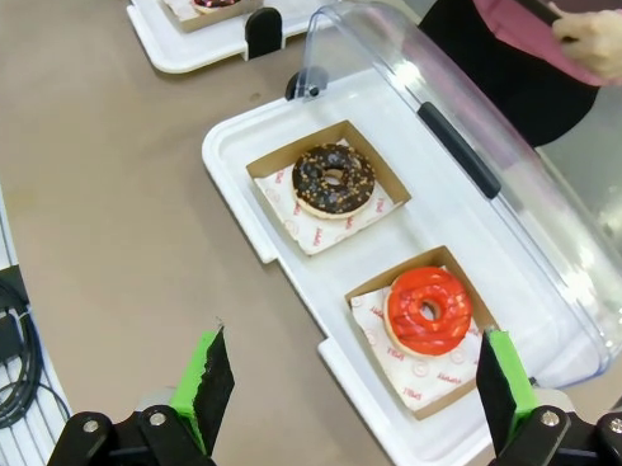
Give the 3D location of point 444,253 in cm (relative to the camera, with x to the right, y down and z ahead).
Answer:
(14.2, 2.2, 47.6)

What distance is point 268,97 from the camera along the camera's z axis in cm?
58.8

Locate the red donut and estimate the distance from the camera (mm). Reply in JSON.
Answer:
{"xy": [429, 310], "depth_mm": 456}

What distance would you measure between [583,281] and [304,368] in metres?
0.27

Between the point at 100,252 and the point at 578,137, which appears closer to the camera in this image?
the point at 100,252

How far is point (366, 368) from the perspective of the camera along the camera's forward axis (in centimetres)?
43.9

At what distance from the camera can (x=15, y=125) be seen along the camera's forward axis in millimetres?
533

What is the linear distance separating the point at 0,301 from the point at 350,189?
519mm

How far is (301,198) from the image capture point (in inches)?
19.60

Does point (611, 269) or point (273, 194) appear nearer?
point (611, 269)

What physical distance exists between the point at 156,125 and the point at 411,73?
1.091 ft

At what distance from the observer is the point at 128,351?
0.43 meters

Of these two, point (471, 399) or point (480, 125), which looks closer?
point (480, 125)

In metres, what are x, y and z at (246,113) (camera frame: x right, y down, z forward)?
(-0.078, -0.143, 0.538)

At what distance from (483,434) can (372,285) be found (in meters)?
0.19

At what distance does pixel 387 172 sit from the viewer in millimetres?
517

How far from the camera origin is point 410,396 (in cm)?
42.8

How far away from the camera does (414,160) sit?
0.56 m
